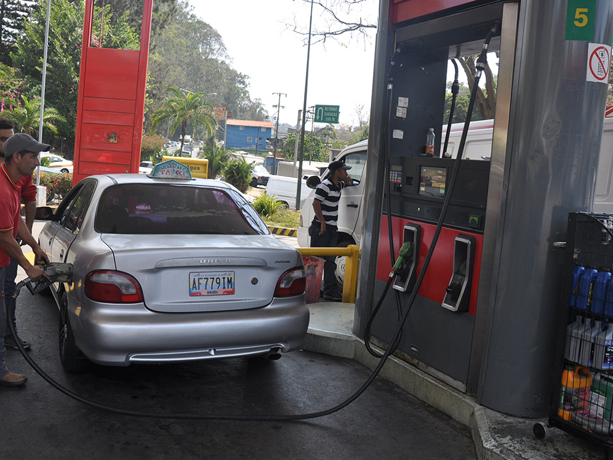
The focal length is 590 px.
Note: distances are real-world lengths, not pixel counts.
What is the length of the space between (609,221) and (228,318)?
237 cm

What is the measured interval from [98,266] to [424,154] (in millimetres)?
3076

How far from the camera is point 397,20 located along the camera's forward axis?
499 centimetres

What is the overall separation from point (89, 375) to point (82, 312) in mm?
864

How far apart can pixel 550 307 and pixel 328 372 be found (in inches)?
74.6

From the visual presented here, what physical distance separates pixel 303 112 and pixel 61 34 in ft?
56.3

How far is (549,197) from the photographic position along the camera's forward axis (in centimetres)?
366

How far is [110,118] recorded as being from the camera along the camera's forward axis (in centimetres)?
963

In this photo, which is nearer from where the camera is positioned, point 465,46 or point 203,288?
point 203,288

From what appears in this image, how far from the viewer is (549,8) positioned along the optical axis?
3636 millimetres

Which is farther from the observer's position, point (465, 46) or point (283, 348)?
point (465, 46)

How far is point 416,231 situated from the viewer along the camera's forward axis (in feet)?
15.2

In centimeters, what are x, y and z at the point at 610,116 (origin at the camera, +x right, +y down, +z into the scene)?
(268, -100, 530)

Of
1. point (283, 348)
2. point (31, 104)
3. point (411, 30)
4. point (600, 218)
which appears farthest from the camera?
point (31, 104)

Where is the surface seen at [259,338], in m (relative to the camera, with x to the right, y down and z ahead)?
(-0.31, 0.73, 3.92)

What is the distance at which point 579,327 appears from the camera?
343cm

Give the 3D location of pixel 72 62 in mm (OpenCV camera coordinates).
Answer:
(-13515, -9659, 33641)

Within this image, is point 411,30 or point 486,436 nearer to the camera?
point 486,436

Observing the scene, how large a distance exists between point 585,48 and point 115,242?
3.19 metres

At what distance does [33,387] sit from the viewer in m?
4.08

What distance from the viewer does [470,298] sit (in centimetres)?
410

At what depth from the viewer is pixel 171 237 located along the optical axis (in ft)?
13.3

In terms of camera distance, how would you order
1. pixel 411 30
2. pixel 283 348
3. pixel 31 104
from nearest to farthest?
pixel 283 348, pixel 411 30, pixel 31 104
